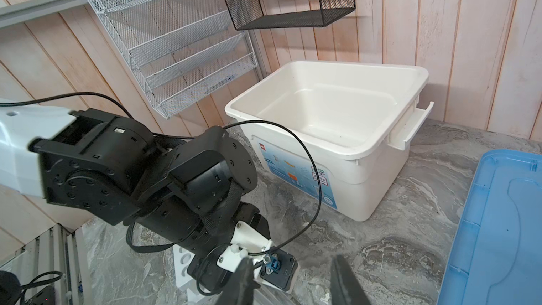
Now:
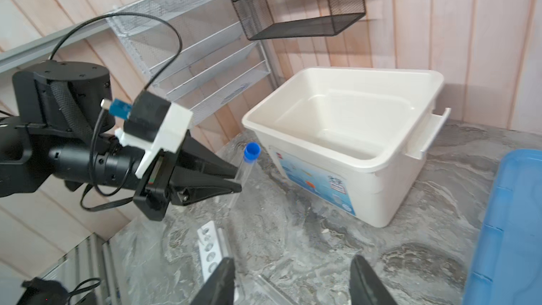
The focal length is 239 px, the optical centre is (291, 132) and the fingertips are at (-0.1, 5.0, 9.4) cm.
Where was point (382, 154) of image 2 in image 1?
[365, 143]
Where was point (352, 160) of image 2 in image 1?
[335, 148]
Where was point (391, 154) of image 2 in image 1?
[374, 143]
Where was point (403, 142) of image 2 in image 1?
[387, 132]
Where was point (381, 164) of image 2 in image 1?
[364, 152]
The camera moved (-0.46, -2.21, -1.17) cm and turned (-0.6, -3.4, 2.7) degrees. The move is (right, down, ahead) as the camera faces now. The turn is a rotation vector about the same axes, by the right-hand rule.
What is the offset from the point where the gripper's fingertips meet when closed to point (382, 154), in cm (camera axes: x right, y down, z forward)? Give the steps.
Same point in image 1: (365, 143)
Lens distortion: small
With the camera's turn undone = (365, 143) rotated by (0.6, 3.4, -2.7) degrees = (381, 137)
Shift in y = 137 − 154 = -17 px
Pixels from centre = 137 − 132 = 5 px
Depth = (focal length × move down − pixels from centre × move ahead) / shift = (239 × (-2.21) − 5 × (-1.17)) / (-17) = (-528.19 − (-5.85)) / (-17) = -522.34 / (-17) = 30.7 cm
Right of the camera = (x − centre x) × depth / focal length = (382 − 291) × 30.7 / 239 = 11.7 cm
Down from the camera = (y − centre y) × depth / focal length = (154 − 132) × 30.7 / 239 = 2.8 cm
From the fingertips = (right, down, depth) − fingertips = (11.7, 2.8, 30.7) − (-0.1, 5.0, 9.4) = (11.8, -2.2, 21.3) cm
Would the fingertips close on that exact spot? no
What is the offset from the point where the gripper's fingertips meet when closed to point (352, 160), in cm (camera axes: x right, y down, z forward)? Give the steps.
Same point in image 1: (335, 148)
Lens distortion: small
With the camera's turn undone = (335, 148) rotated by (0.6, 3.4, -2.7) degrees = (350, 143)
Shift in y = 143 − 160 = -17 px
Pixels from centre = 143 − 132 = 11 px
Depth = (focal length × move down − pixels from centre × move ahead) / shift = (239 × (-2.21) − 11 × (-1.17)) / (-17) = (-528.19 − (-12.87)) / (-17) = -515.32 / (-17) = 30.3 cm
Right of the camera ≈ 7.7 cm
Down from the camera ≈ 3.4 cm
From the fingertips = (right, down, depth) − fingertips = (7.7, 3.4, 30.3) − (-0.1, 5.0, 9.4) = (7.8, -1.6, 20.9) cm
Would the fingertips close on that exact spot? no
